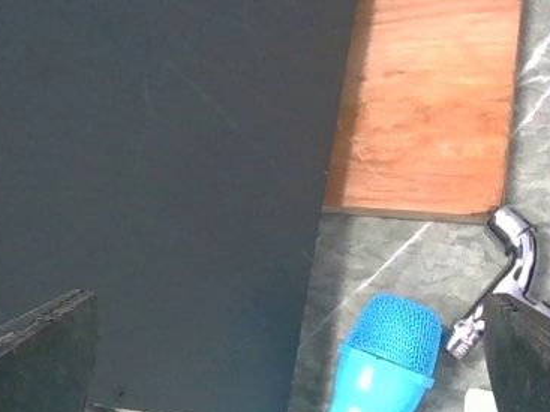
Question: Can you tell how far the spot at pixel (352, 228) is from the camera, in cm? Leave out the unit.
Answer: 38.2

Question: Estimate the distance between the camera and the spot at pixel (402, 188). Give it in cm. Leave out the unit.
Answer: 36.6

Question: From the camera, how far is the spot at pixel (312, 340), in cm? Leave out the unit.
Answer: 36.7

Question: How far would I have to move to get from the spot at pixel (523, 77) to the spot at pixel (402, 188) in a straight line, in cm? Leave out the unit.
Answer: 9.9

Question: What's nearer the camera in this picture, the spot at pixel (420, 149) or the spot at pixel (195, 247)?
Answer: spot at pixel (195, 247)

Question: How far away from the viewer does the spot at pixel (448, 38) sit, in cm? Leave out the unit.
Answer: 38.8

Question: Where along the depth axis is the spot at pixel (523, 77), counting from the camera, in cm? Leave out the unit.
Answer: 37.5

